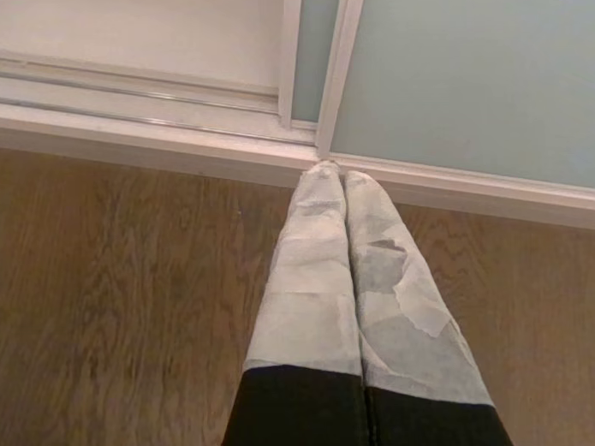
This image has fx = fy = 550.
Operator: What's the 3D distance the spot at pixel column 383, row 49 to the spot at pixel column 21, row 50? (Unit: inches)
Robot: They're about 19.5in apart.
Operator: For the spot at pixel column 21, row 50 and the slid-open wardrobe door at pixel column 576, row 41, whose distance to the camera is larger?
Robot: My answer is the spot at pixel column 21, row 50.
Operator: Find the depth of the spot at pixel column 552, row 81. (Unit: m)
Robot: It's about 0.524m away.
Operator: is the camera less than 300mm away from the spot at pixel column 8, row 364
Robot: No.
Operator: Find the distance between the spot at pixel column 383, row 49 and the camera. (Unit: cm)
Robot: 50.7cm or so.
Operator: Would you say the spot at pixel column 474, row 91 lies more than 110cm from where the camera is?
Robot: No.
